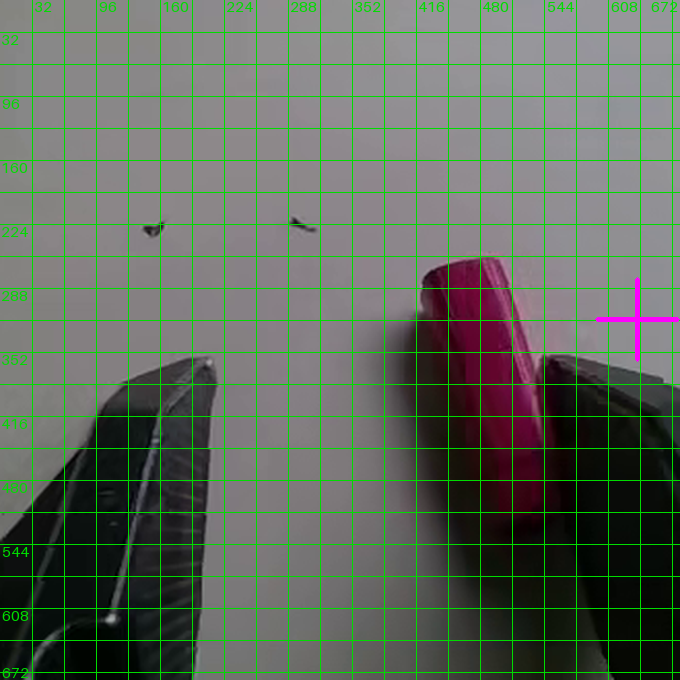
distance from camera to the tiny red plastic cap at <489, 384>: 0.098 meters.
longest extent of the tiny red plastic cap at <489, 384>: 0.035 meters.
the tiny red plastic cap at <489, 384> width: 0.010 meters.
